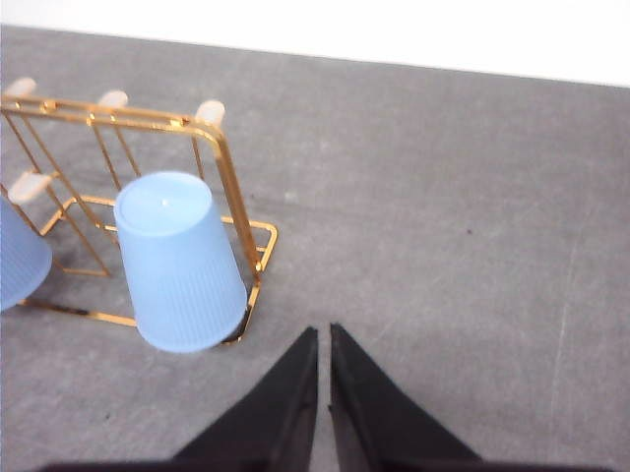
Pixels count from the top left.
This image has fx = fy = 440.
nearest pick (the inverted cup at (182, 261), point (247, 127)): inverted cup at (182, 261)
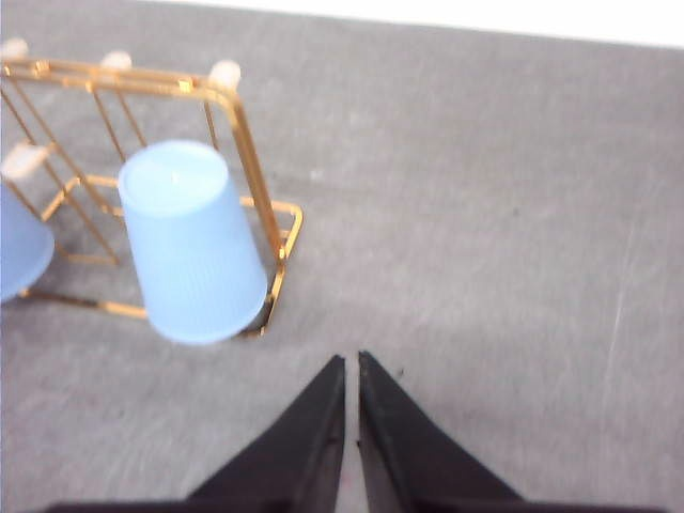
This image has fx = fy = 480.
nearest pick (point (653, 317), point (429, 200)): point (653, 317)
